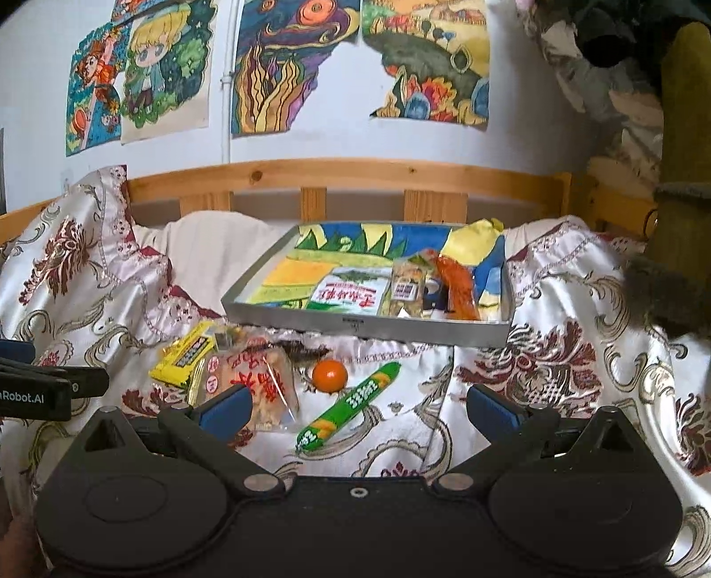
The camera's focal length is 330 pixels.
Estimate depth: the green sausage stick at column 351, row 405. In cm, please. 26.6 centimetres
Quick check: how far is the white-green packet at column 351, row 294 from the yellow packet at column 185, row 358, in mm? 218 millimetres
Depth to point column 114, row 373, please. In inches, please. 11.5 inches
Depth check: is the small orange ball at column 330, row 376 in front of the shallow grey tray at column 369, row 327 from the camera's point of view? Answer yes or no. Yes
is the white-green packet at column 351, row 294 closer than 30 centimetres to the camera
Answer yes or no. No
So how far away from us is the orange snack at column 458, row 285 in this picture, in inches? 13.9 inches
